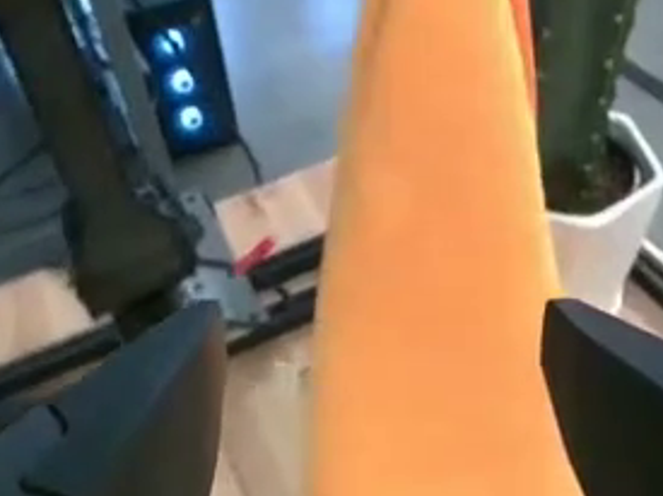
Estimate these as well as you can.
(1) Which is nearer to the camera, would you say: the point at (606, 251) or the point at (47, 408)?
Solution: The point at (47, 408).
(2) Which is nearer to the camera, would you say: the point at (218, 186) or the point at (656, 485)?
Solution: The point at (656, 485).
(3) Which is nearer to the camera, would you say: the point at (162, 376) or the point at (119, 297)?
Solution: The point at (162, 376).
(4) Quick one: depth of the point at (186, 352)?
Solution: Approx. 0.085m.
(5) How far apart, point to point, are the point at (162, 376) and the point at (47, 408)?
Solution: Approx. 0.011m.
